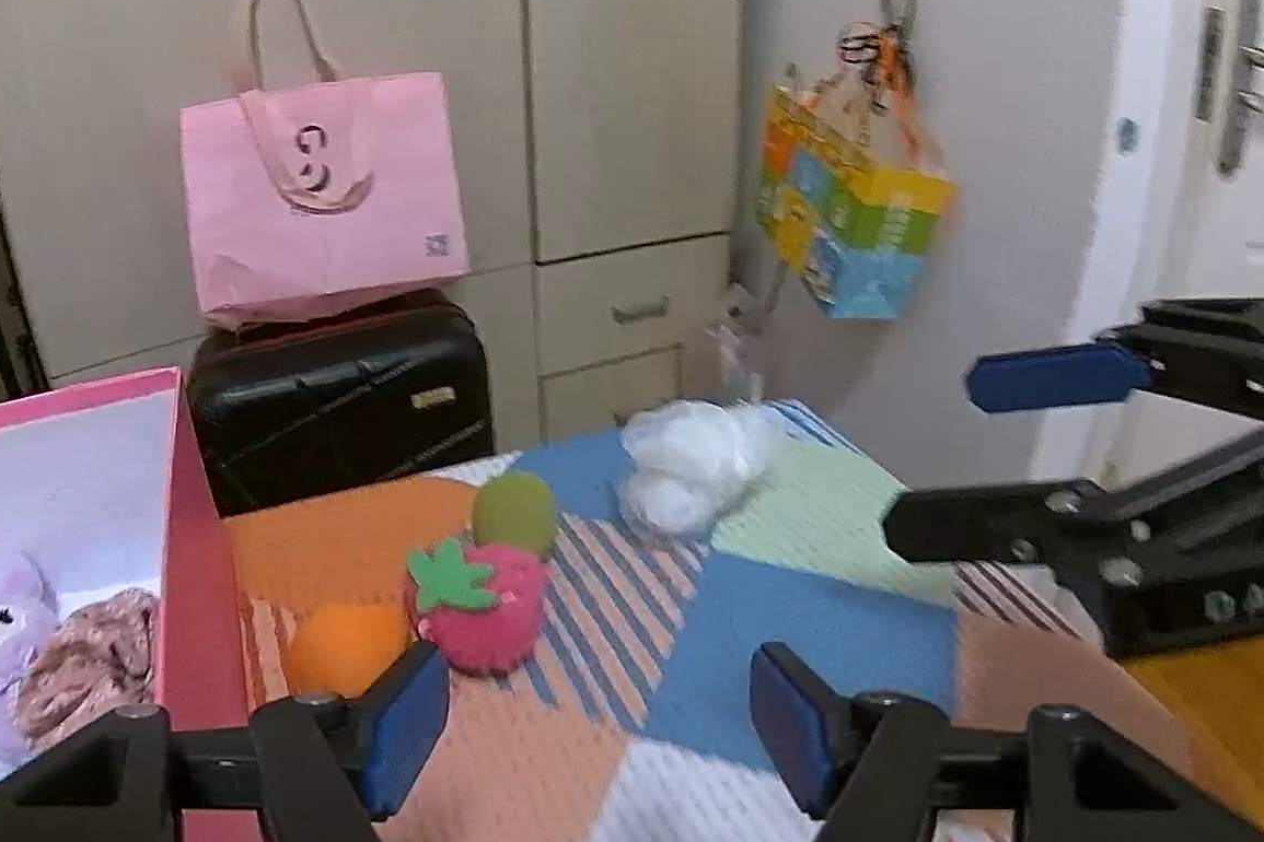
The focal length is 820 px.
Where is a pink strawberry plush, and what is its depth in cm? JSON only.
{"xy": [487, 620], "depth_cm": 30.6}
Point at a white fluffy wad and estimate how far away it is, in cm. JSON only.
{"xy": [692, 459], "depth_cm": 37.1}
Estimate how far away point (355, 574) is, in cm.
37.4
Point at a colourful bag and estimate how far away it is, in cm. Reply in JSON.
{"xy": [849, 220], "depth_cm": 83.7}
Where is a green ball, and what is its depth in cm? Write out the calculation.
Position in the image: (517, 506)
Edge pixels: (474, 501), (557, 521)
Apparent span = sqrt((557 - 474)**2 + (521 - 501)**2) = 85 px
Physical span ~ 3.9 cm
Distance = focal length * physical span / apparent span = 820 * 3.9 / 85 = 37.6 cm
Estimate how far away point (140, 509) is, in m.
0.333
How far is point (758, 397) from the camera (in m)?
1.226
